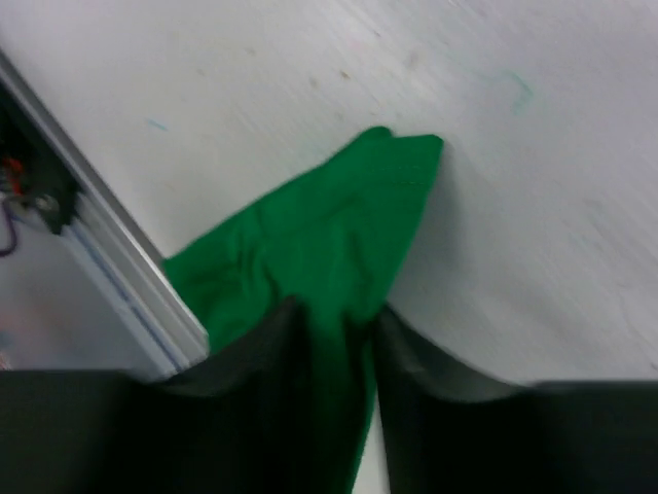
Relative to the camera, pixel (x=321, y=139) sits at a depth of 17.6 cm.
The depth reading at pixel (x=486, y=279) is 15.8 cm.
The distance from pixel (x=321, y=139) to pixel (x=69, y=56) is 20.0 cm.
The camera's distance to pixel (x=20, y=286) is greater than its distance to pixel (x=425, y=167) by 33.2 cm.
